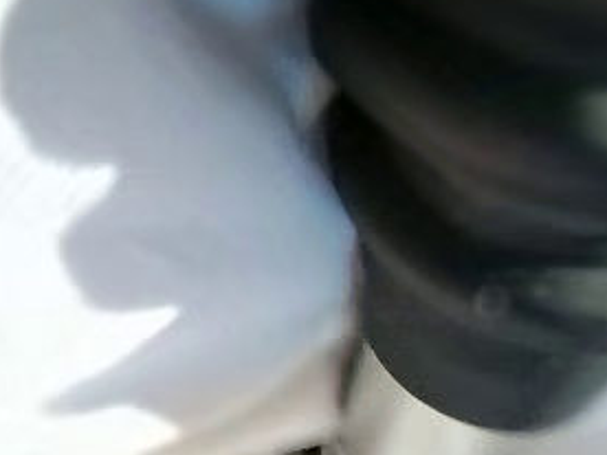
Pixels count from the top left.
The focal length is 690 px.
**From this vantage point, how far off is the surface at 122,392?
[1] 4.6 centimetres [2] 6.8 centimetres**
2

**is the camera less than 20 centimetres away from the surface at 115,278
[1] Yes [2] No**
1

**Could you work out the distance between the surface at 89,172 and the surface at 451,40?
[1] 5.9 centimetres [2] 3.6 centimetres**
2

**What depth does the camera see the surface at 148,394 at?
[1] 2.9 centimetres [2] 4.5 centimetres [3] 6.9 centimetres [4] 10.8 centimetres**
3

**Give the 3D distance separating the surface at 148,394 and the surface at 122,392.**
0.3 centimetres

**What depth would a depth sensor at the camera report for the surface at 60,315?
[1] 6.6 centimetres [2] 11.6 centimetres [3] 2.1 centimetres [4] 3.7 centimetres**
1

